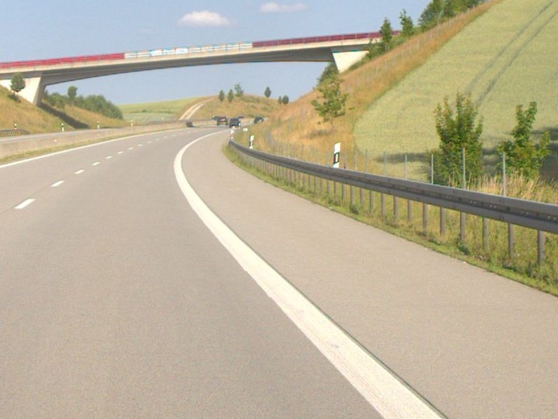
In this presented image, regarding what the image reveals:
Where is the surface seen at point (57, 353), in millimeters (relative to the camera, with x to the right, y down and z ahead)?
(-1521, 986, 15688)

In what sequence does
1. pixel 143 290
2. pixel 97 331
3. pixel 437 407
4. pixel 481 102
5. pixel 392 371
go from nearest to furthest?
1. pixel 437 407
2. pixel 392 371
3. pixel 97 331
4. pixel 143 290
5. pixel 481 102

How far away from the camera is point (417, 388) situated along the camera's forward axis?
45.6 feet

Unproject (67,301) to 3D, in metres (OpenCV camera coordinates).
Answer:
(-1.87, 0.81, 20.27)

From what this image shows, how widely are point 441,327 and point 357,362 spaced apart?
2.99 meters

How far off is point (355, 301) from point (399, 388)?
6838 mm

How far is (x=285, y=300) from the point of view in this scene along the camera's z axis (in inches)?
828

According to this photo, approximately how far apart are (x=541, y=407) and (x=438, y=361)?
8.62 ft

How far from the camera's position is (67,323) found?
18.2 meters

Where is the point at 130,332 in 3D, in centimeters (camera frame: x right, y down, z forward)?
(-114, 93, 1748)

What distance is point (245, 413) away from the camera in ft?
41.4

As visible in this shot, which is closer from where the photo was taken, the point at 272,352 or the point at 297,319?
the point at 272,352

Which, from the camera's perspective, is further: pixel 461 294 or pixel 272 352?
pixel 461 294

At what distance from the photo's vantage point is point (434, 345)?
16724 mm

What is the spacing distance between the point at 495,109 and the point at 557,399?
6294 cm

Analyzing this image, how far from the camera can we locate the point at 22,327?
57.8 ft

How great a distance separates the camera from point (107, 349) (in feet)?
53.0

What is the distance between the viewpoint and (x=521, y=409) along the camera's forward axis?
1297cm

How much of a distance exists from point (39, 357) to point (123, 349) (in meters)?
0.89

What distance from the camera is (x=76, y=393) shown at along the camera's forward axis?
13422mm

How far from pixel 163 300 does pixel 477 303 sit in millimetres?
2866

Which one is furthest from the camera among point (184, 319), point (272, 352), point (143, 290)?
point (143, 290)

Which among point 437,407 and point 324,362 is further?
point 324,362
